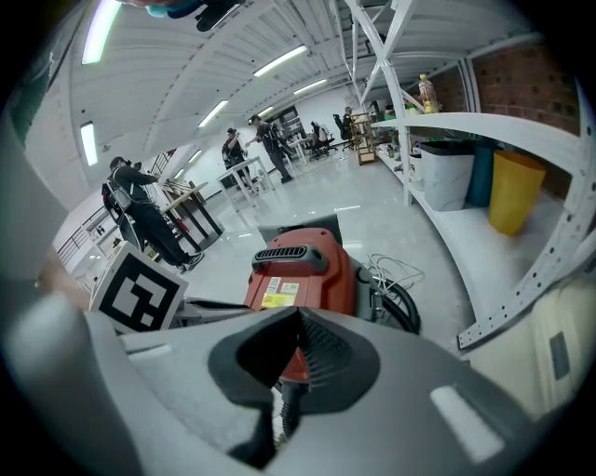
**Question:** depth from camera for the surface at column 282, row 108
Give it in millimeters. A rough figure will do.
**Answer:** approx. 4438 millimetres

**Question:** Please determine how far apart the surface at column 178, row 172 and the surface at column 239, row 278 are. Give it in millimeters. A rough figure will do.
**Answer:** approx. 6536 millimetres

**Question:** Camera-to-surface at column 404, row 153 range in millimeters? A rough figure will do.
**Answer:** approx. 696 millimetres

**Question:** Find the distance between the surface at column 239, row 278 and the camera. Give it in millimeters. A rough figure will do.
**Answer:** approx. 998 millimetres

